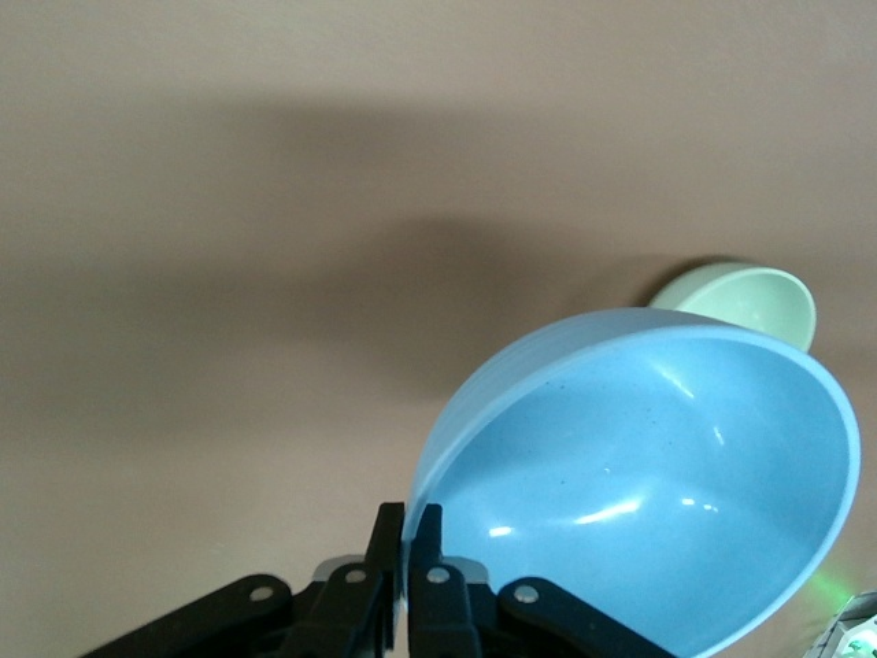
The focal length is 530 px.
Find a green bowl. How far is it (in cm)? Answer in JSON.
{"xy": [740, 303], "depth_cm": 39.8}
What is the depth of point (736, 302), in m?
0.397
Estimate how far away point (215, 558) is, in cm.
45.6
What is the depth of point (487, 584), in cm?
12.2
